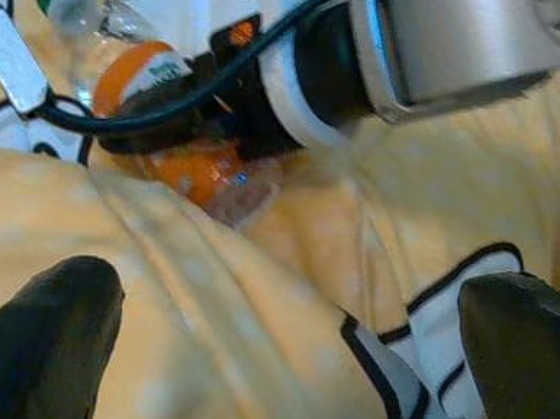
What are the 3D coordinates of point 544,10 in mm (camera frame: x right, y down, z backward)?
(82, -62, -189)

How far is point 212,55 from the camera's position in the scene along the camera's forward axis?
25.6 centimetres

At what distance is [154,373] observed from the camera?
0.17 metres

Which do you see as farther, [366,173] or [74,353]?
[366,173]

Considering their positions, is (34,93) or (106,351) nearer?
(106,351)

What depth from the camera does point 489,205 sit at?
35.9 centimetres

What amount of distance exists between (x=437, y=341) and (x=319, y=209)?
0.304 feet

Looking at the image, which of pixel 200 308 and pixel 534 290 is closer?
pixel 534 290

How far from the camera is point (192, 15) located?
0.40m

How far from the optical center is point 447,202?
13.58 inches

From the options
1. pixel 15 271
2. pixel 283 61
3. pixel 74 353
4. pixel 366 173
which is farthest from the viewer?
pixel 366 173

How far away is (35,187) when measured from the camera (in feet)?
0.68

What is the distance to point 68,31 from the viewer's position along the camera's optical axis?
0.32 metres

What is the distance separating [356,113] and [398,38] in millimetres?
36

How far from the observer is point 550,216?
39.5cm

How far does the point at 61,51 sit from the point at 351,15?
0.18 metres

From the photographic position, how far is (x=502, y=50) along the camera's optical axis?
0.654 feet

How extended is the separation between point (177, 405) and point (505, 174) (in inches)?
10.96

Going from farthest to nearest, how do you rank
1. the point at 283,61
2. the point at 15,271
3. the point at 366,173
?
the point at 366,173 → the point at 283,61 → the point at 15,271

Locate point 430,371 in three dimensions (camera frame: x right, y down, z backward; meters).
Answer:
(0.076, 0.082, -0.303)

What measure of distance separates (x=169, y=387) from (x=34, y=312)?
104mm

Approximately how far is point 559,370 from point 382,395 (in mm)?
157

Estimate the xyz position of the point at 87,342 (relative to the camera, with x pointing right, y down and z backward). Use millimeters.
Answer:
(-29, 20, -87)
